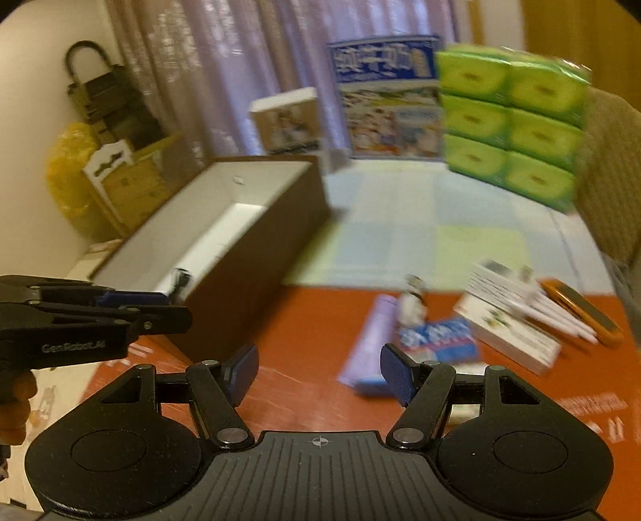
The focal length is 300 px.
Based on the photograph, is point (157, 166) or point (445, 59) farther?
point (157, 166)

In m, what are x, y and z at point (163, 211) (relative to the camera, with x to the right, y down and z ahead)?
(-0.283, -0.117, 0.474)

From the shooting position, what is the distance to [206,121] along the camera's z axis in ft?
5.094

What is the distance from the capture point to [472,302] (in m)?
0.311

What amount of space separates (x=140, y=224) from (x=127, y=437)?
19.42 inches

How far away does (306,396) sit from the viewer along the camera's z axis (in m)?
0.307

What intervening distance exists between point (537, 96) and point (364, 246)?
37.7 centimetres

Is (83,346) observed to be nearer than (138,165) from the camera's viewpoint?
Yes

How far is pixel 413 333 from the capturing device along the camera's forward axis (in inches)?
11.71

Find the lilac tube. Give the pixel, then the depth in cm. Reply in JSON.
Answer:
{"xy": [370, 341], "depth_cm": 31.7}

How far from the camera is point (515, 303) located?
27.3 cm

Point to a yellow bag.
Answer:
(71, 172)

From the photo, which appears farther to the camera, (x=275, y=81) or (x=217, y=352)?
(x=275, y=81)

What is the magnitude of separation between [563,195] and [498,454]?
52.7 cm

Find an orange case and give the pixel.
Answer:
[580, 312]

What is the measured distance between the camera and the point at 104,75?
1.170m

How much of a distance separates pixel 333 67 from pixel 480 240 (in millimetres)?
438

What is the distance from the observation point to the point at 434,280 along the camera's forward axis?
37.6cm

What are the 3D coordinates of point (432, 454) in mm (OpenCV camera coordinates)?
(23, 37, 52)

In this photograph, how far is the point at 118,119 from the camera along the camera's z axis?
133.9 cm
